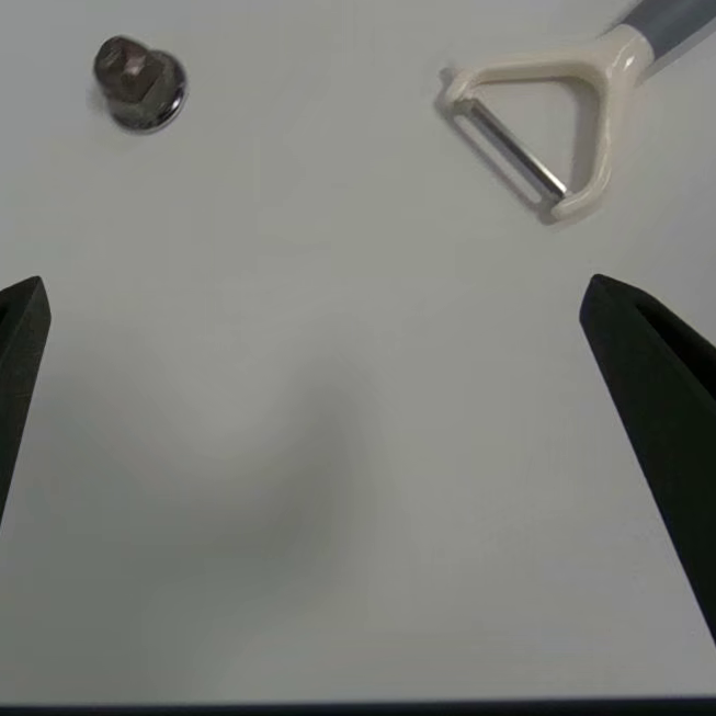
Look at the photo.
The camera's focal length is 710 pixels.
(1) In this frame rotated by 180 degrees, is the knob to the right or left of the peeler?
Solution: right
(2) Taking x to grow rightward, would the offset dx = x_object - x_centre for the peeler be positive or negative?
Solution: positive
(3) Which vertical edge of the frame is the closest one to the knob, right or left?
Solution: left
